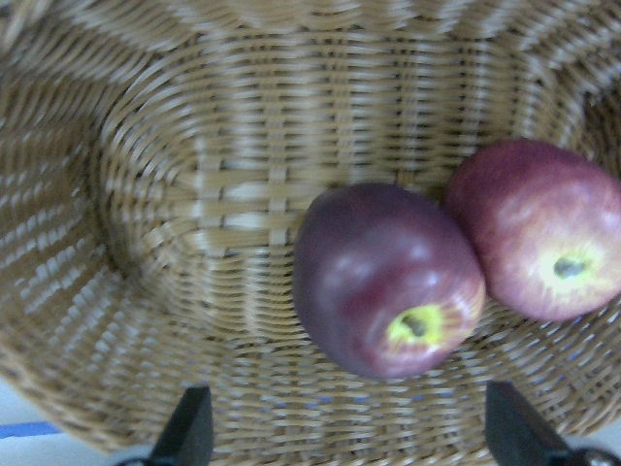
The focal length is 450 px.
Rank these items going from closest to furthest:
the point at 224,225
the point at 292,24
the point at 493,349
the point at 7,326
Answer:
1. the point at 7,326
2. the point at 292,24
3. the point at 224,225
4. the point at 493,349

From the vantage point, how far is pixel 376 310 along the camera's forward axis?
6.39 inches

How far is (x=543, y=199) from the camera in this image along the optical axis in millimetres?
175

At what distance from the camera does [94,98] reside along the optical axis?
0.638ft

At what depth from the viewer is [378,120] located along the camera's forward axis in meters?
0.219

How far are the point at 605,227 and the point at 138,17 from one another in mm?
195

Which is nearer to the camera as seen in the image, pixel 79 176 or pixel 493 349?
pixel 79 176

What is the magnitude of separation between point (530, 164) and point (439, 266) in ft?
0.206

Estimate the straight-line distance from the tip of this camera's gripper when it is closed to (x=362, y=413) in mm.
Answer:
88

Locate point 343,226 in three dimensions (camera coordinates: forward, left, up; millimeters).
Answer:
(172, -12, 2)

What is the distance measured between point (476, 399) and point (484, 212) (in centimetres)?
11.9

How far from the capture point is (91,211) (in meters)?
0.219

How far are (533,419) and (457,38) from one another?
0.169 metres

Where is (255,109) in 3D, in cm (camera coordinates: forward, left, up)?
(21.1, 2.7, 5.8)

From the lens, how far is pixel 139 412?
8.31 inches

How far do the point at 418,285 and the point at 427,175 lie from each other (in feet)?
0.292

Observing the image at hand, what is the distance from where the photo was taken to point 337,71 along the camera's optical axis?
0.685 feet

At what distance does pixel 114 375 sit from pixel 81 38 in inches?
5.79

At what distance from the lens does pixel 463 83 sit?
0.219m

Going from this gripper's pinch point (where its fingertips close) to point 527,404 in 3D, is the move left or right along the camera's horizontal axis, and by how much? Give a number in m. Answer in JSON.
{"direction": "right", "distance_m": 0.049}

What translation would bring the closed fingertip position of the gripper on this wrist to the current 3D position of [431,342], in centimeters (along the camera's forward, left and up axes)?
(0.9, -3.3, 1.7)

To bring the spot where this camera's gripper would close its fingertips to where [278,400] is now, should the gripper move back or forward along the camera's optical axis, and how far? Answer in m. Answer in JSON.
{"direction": "forward", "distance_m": 0.075}

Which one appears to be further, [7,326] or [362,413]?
[362,413]

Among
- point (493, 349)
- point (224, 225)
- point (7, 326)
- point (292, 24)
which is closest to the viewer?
point (7, 326)

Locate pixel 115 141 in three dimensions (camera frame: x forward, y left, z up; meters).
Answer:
(0.208, 0.091, 0.042)

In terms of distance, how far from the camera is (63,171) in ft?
0.661

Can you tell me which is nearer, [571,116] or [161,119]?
[161,119]
